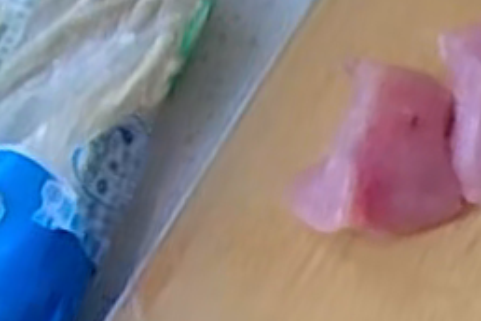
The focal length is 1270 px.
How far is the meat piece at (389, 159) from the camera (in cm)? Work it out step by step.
Opposite edges: (292, 200), (464, 201)
Real span ≈ 5.3 cm
Span in pixels = √((464 - 292)² + (201 - 200)²) = 172 px
Depth = focal length · real span / span in pixels = 1270 · 5.3 / 172 = 39.1 cm
